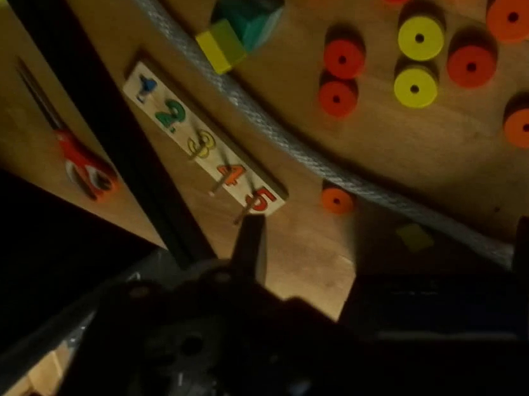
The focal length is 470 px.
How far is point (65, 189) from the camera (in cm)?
72.0
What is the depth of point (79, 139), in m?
0.623
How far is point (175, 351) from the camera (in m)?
0.113
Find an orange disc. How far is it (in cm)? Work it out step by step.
Position in the image: (330, 205)
Edges: (321, 200), (353, 200)
Size in pixels = 353 - 321 = 32 px
Physical size: about 3.5 cm
Distance = focal length * physical size / size in pixels = 470 * 3.5 / 32 = 51.4 cm
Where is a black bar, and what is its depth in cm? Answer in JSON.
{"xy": [100, 104], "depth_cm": 54.0}
